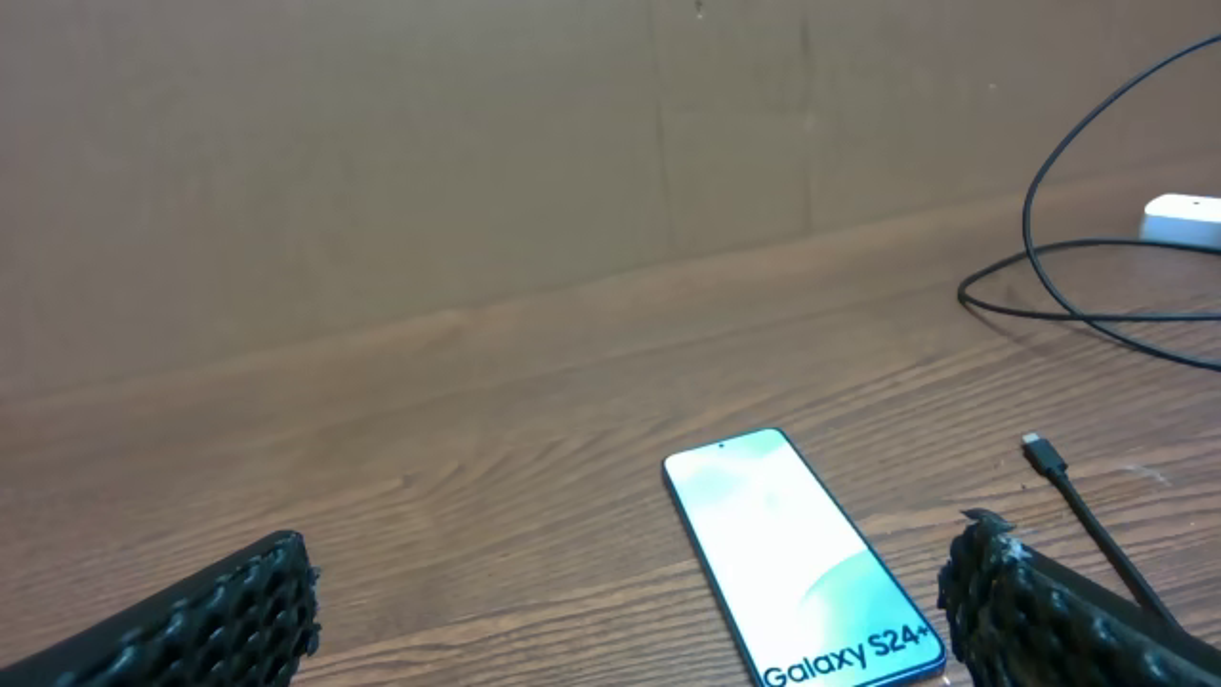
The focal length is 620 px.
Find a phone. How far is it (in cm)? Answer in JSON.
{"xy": [828, 623], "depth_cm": 25.3}
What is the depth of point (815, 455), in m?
0.351
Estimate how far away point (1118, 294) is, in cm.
45.1
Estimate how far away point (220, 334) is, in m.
0.591
